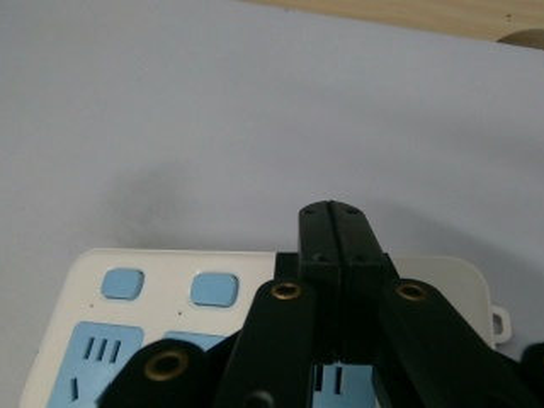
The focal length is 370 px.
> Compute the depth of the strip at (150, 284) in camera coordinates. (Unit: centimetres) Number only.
14.7
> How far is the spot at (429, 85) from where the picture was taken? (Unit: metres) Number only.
0.178
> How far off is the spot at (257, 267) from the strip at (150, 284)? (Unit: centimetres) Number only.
4.5
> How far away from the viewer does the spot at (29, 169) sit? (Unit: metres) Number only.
0.256
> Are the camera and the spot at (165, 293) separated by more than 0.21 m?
No
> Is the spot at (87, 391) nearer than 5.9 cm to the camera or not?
No
